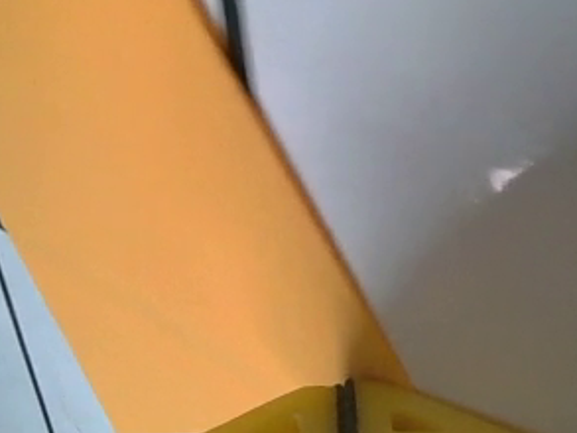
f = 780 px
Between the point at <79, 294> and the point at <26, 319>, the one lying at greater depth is the point at <26, 319>.
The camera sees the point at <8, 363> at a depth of twenty-one centimetres.
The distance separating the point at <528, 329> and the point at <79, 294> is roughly ten centimetres.
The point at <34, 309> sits eighteen centimetres from the camera.
